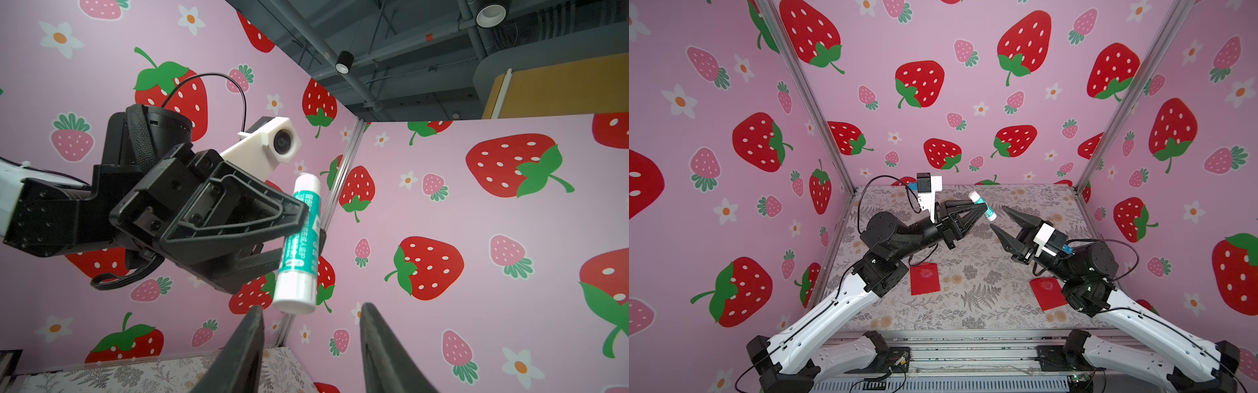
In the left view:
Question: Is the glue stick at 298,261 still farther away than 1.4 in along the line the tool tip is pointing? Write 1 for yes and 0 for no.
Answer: 0

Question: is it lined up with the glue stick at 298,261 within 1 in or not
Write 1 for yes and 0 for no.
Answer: 1

